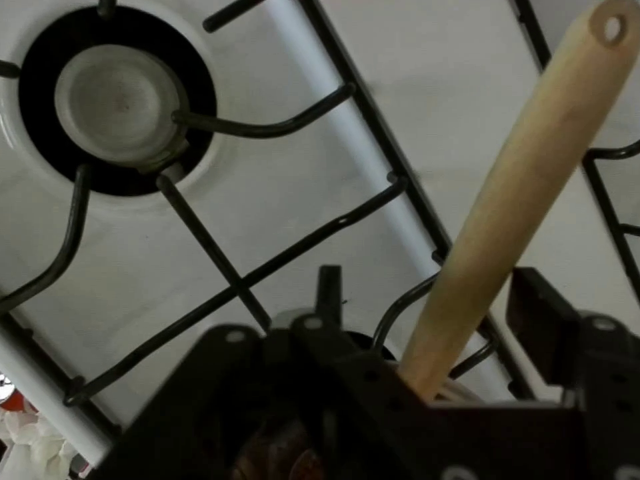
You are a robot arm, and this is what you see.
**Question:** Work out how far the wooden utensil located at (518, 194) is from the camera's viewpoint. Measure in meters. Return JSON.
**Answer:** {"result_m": 0.138}

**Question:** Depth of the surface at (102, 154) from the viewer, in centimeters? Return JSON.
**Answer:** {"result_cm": 26.0}

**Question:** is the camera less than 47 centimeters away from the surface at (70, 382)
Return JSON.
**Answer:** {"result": true}

